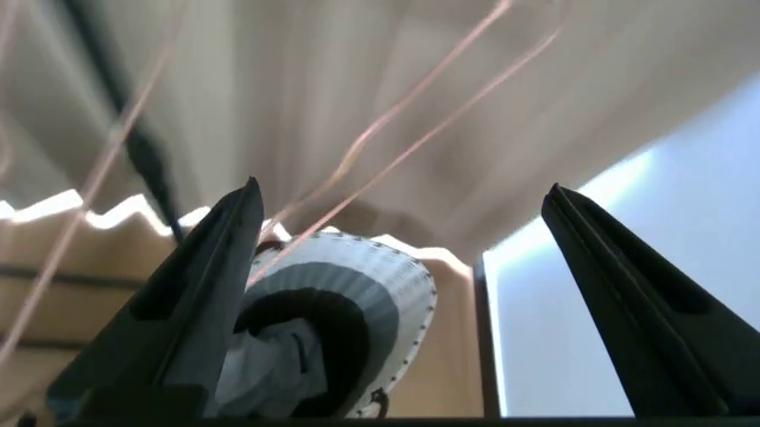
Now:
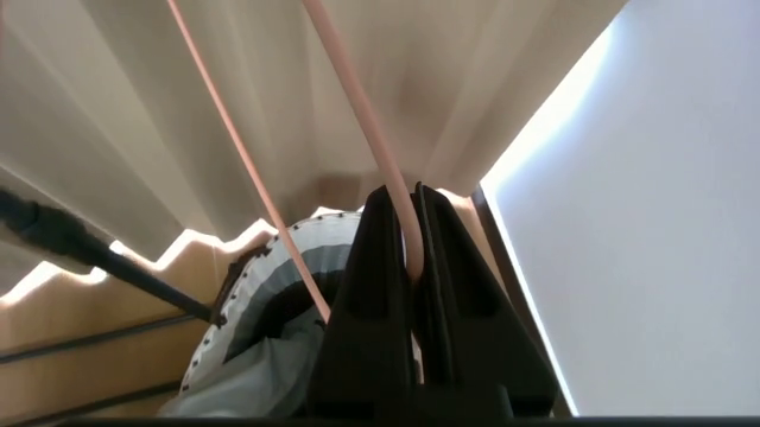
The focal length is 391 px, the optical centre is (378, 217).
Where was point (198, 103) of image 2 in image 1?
[273, 103]
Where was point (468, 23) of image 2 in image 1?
[521, 114]
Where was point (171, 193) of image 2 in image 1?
[210, 171]
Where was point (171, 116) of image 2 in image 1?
[245, 106]
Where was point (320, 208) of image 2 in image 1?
[331, 228]
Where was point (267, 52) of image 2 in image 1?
[347, 81]
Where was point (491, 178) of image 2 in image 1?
[493, 257]
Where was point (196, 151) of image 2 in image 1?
[251, 142]
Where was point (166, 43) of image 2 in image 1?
[272, 47]
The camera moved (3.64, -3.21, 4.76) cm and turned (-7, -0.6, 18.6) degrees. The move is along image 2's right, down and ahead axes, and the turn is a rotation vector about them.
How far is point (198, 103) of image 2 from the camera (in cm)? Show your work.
Match in image 1: (273, 103)
Lens distortion: small
With the camera's turn undone = (273, 103) rotated by (7, 0.6, -18.6) degrees = (234, 91)
Parallax in x = 234 - 198 = 36 px
Pixels from centre = 234 - 378 = -144 px
Depth = (focal length * move right - pixels from centre * move ahead) / parallax = (391 * 3.64 - (-144) * 4.76) / 36 = (1423.24 - (-685.44)) / 36 = 2108.68 / 36 = 58.6 cm
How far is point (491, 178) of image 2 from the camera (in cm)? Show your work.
Match in image 1: (493, 257)
Lens distortion: small
With the camera's turn undone = (493, 257) rotated by (7, 0.6, -18.6) degrees = (497, 170)
Parallax in y = 170 - 178 = -8 px, too small to triangulate
Estimated depth ≈ 110.5 cm
